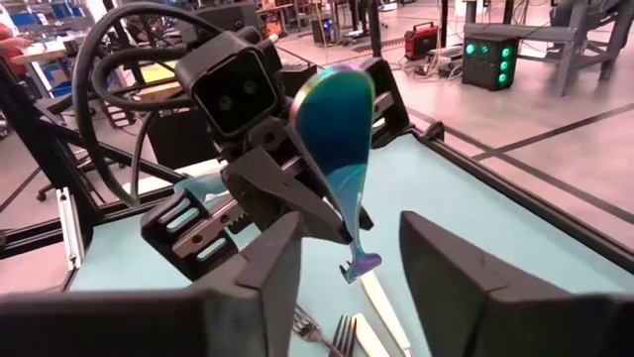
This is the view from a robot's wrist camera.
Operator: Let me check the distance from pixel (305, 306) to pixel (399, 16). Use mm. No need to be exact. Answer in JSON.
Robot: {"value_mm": 6384}
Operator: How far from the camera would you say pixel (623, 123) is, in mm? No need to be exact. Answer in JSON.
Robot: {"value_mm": 2342}
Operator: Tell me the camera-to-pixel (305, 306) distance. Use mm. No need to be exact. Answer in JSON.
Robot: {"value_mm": 419}
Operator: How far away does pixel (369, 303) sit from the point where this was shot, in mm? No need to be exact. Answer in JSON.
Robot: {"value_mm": 407}
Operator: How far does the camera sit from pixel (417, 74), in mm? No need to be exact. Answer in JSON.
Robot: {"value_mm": 4203}
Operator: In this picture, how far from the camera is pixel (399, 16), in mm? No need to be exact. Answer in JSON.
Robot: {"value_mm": 5779}
